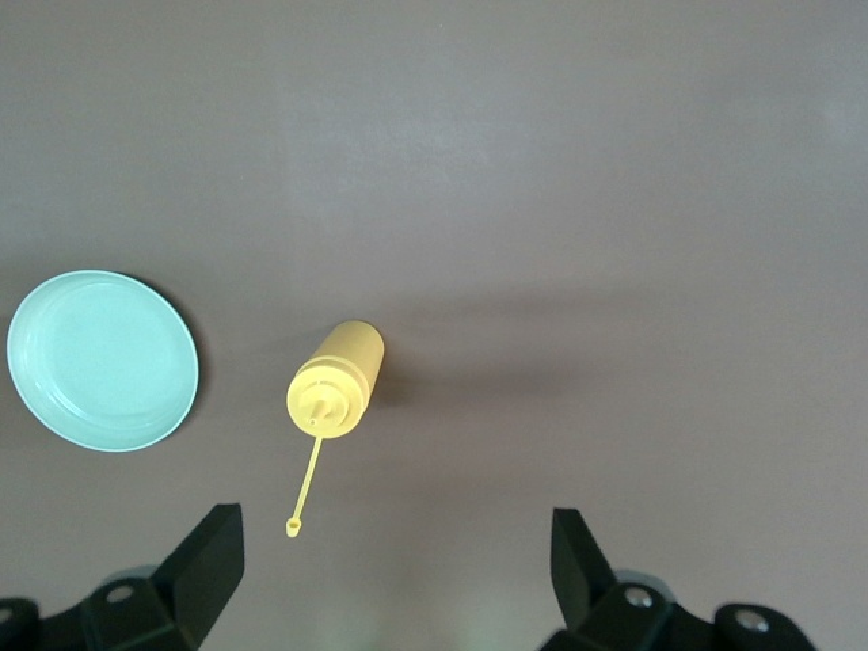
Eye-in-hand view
estimated width of the mint green plate located at (103, 365) (centimetres): 20
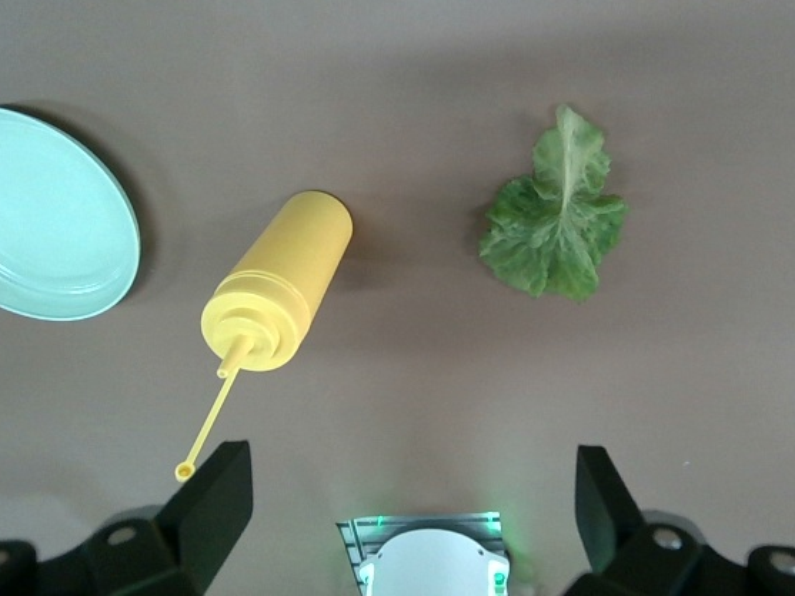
estimated width of the leaf located at (555, 224) (centimetres): 11
